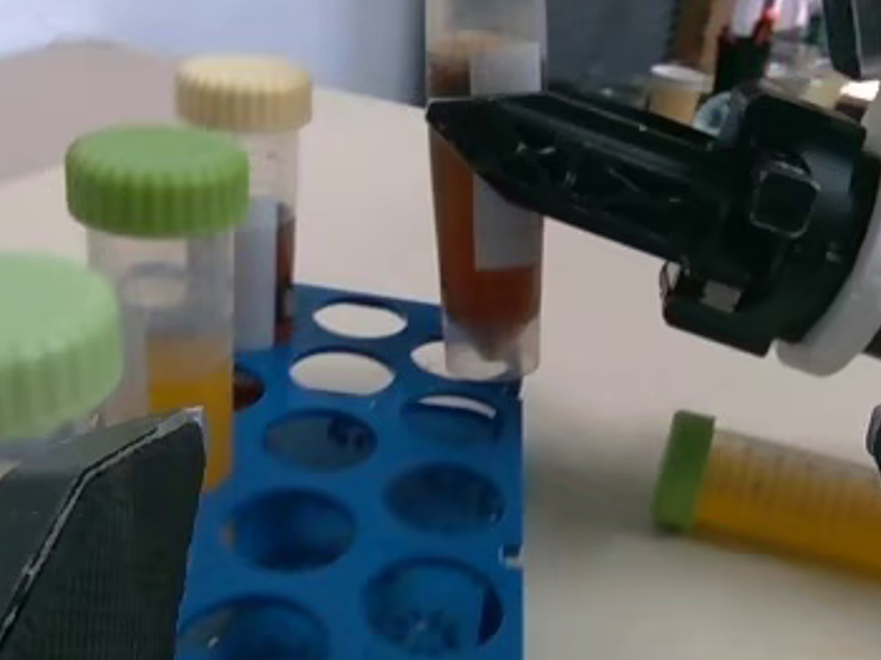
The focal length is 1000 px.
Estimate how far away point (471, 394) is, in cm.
27.1
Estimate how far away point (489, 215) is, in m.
0.257
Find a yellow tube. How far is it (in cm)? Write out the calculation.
Pixel: (736, 489)
Endpoints: (776, 553), (802, 448)
Apparent size = √((802 − 776)² + (553 − 448)²) = 108 px
Real size ≈ 3.2 cm
Distance from the camera = focal length × real size ÷ apparent size = 1000 × 3.2 ÷ 108 = 29.6 cm
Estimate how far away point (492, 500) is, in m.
0.234
